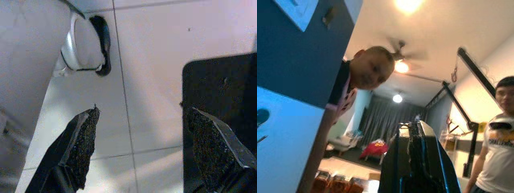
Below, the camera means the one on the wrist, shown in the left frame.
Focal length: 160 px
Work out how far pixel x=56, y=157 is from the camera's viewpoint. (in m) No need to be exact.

0.07

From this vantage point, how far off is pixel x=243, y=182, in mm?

66

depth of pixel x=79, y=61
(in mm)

217

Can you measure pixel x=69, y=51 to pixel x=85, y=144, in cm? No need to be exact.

15

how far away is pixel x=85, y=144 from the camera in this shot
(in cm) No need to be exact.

9

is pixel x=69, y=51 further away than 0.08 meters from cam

Yes.

